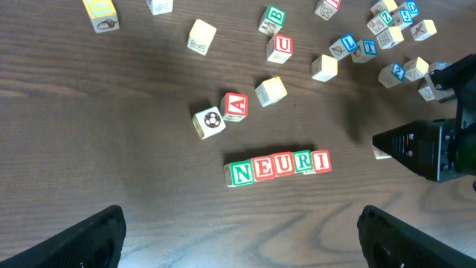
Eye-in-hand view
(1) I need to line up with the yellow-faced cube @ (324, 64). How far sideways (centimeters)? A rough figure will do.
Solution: 14 cm right
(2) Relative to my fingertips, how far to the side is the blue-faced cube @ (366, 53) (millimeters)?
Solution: 223 mm right
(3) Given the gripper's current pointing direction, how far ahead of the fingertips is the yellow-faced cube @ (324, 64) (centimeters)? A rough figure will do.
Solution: 32 cm
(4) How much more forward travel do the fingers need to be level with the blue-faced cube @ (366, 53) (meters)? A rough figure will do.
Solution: 0.37 m
